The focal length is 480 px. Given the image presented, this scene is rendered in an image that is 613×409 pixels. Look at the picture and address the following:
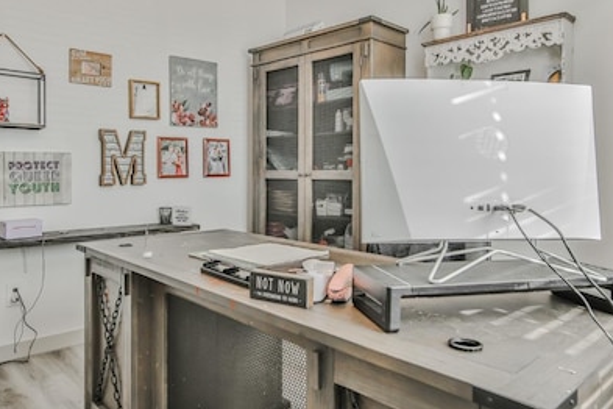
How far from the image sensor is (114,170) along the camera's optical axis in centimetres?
316

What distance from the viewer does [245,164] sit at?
3.98m

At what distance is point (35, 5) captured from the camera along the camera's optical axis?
277cm

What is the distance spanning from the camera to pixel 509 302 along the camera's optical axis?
1215 mm

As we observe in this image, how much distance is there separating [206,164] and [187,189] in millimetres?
246

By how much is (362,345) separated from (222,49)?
3.29 meters

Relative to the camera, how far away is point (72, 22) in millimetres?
2930

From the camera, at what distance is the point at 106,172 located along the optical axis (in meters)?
3.13

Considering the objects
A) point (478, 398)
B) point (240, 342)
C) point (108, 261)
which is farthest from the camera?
point (108, 261)

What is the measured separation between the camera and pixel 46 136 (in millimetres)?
2872

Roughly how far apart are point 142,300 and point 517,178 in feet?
4.05

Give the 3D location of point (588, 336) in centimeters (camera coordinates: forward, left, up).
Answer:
(99, -55, -25)

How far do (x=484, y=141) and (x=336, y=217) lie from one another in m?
2.34

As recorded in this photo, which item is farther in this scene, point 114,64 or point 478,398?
point 114,64

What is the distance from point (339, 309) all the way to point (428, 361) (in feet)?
1.04

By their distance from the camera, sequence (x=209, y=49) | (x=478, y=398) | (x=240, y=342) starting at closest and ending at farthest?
(x=478, y=398) → (x=240, y=342) → (x=209, y=49)

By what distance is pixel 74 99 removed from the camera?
2.98 metres

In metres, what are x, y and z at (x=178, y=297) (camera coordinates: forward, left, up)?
(1.59, 0.42, -0.30)

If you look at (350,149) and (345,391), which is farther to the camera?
(350,149)

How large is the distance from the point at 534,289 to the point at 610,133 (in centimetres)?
181

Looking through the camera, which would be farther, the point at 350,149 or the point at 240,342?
the point at 350,149

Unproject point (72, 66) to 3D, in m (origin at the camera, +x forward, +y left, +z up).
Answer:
(2.95, 1.49, 0.88)

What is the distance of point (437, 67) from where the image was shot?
9.74ft
